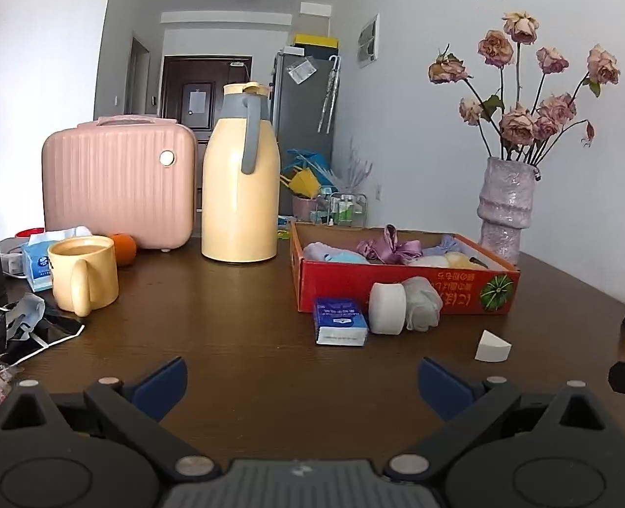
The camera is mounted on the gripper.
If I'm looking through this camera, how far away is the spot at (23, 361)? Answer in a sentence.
In this image, the depth of the spot at (23, 361) is roughly 27.4 cm.

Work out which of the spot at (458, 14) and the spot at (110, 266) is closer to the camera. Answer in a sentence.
Between the spot at (110, 266) and the spot at (458, 14), the nearer to the camera turns out to be the spot at (110, 266).

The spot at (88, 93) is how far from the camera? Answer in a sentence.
Measured from the camera, the spot at (88, 93) is 218.5 cm away.

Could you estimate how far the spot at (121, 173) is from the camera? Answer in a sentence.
From where the picture was taken, the spot at (121, 173) is about 56.7 cm away.

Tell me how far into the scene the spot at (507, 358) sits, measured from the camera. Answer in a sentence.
The spot at (507, 358) has a depth from the camera of 37.3 cm.

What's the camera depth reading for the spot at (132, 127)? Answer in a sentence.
The spot at (132, 127) lies at roughly 55.5 cm from the camera.

